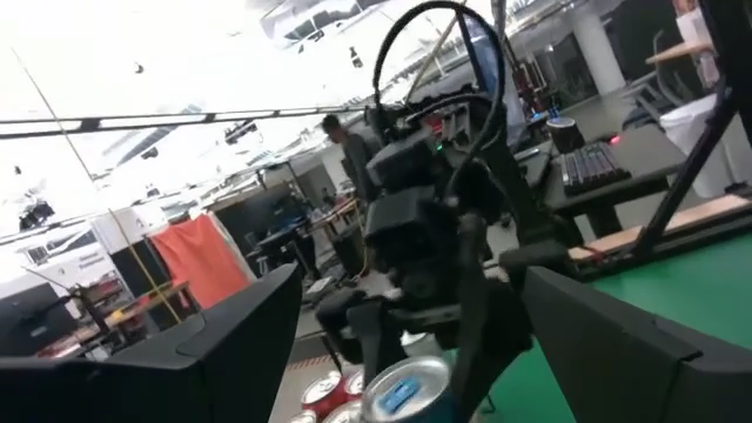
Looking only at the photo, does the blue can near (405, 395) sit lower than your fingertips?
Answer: Yes
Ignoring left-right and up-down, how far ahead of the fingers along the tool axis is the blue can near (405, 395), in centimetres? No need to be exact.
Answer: 5 centimetres
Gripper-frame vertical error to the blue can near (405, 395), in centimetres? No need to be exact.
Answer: Down by 10 centimetres
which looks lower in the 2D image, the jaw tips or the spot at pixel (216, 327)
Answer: The spot at pixel (216, 327)
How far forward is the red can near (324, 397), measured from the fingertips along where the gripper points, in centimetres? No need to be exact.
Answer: 23 centimetres
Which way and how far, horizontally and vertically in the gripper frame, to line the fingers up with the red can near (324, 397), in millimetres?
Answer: Left by 72 millimetres / down by 281 millimetres
